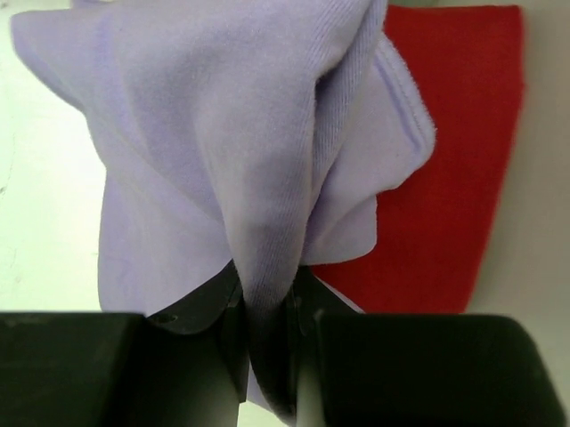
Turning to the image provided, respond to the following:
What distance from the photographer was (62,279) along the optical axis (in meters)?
0.31

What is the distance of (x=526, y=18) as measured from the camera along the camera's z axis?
0.21 metres

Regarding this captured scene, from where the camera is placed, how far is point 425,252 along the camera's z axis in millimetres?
239

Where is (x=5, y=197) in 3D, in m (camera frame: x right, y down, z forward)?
(-0.248, -0.019, 0.306)

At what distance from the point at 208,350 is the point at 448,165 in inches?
8.62

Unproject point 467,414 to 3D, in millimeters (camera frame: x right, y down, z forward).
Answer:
(16, 17, 30)

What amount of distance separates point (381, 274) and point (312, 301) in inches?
6.50

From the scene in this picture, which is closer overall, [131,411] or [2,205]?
[131,411]

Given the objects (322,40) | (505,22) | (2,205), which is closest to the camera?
(322,40)

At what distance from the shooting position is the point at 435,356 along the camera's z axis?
32mm

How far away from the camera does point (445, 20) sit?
0.713ft

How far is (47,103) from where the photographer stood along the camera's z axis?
0.31 m

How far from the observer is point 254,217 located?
0.10 metres

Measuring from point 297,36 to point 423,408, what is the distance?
0.10 m

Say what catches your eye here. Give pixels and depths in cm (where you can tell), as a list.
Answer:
- lavender t-shirt (222,151)
- red t-shirt (445,160): 22.9 cm

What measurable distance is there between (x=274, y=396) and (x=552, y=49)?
0.24m

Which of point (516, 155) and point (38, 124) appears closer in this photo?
point (516, 155)

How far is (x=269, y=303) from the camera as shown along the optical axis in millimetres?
99
